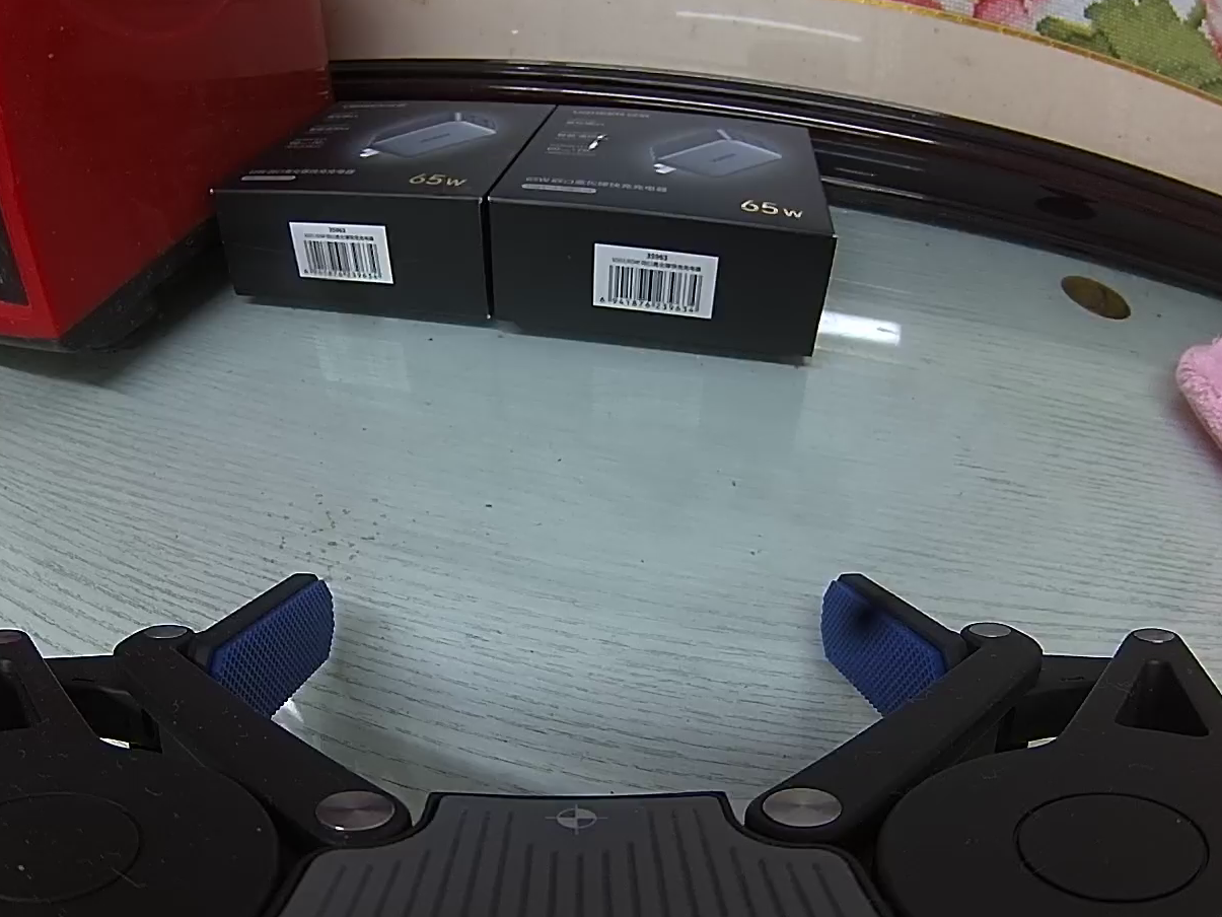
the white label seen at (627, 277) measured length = 4 centimetres
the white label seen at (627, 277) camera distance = 22 centimetres
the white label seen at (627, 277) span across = 2 centimetres
